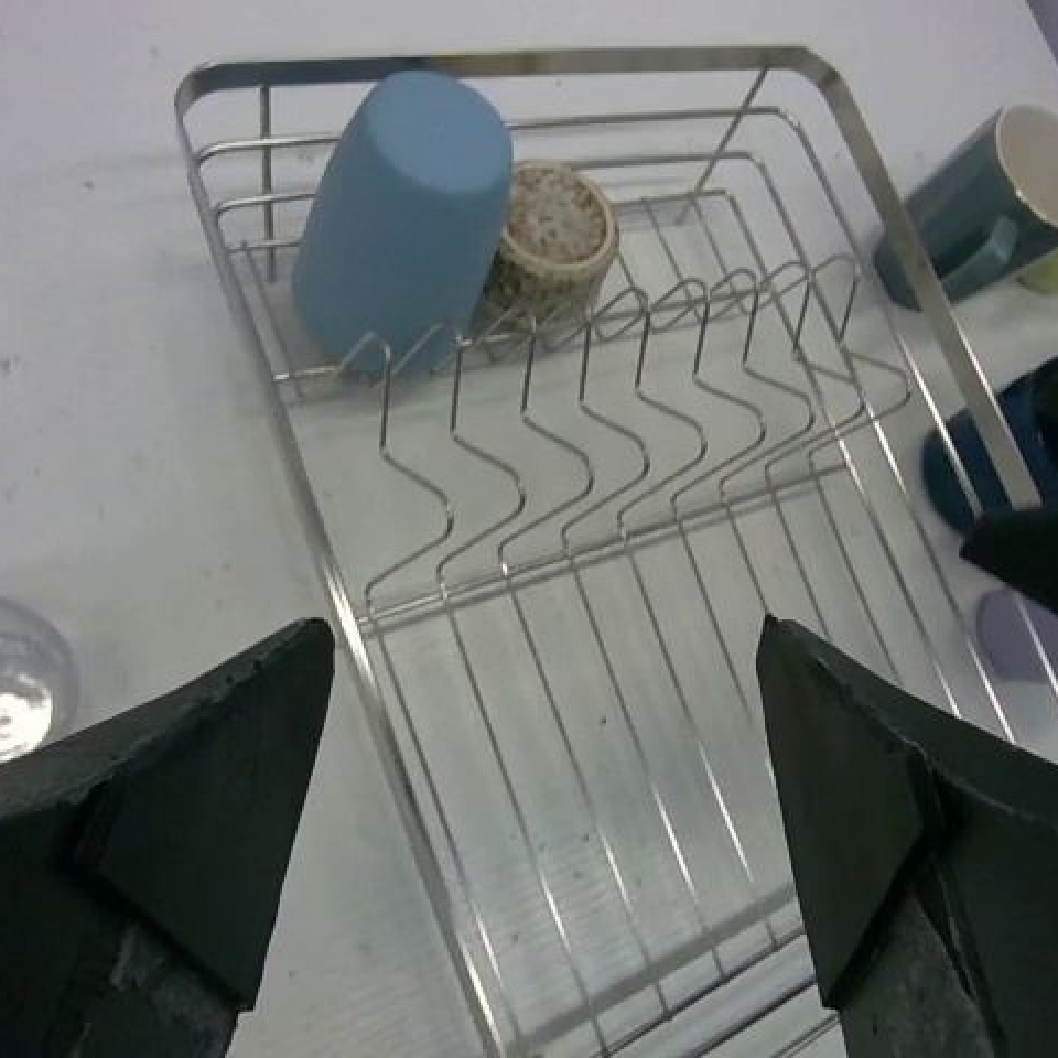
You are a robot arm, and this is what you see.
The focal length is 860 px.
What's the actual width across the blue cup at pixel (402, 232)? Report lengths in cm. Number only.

6.6

